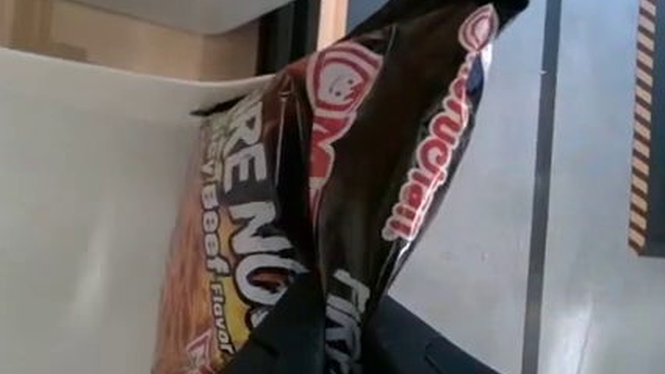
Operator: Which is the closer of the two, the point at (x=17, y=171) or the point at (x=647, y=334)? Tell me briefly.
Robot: The point at (x=17, y=171), it seems.
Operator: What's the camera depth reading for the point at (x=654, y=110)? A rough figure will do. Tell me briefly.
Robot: 2.0m from the camera.
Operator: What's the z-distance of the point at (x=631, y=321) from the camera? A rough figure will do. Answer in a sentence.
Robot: It's roughly 1.9m from the lens.
